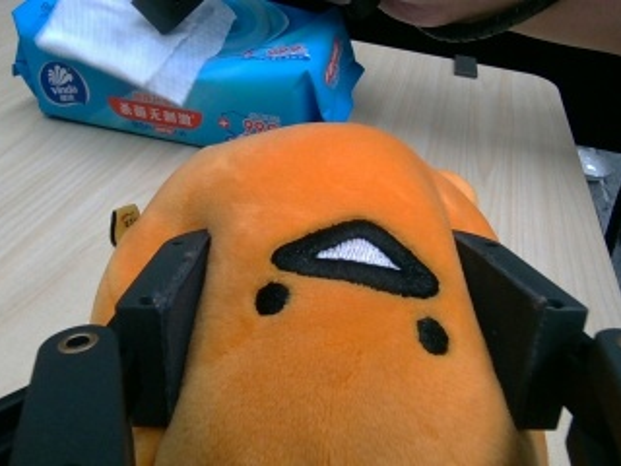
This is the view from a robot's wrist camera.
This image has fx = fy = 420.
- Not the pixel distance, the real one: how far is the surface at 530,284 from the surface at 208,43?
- ~22.5 centimetres
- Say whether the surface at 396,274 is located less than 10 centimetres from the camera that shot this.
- yes
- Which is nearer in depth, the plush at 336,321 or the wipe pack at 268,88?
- the plush
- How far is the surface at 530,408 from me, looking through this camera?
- ~7.3 centimetres
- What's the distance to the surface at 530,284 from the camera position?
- ~7.7 centimetres
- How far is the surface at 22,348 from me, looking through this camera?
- ~16.2 centimetres
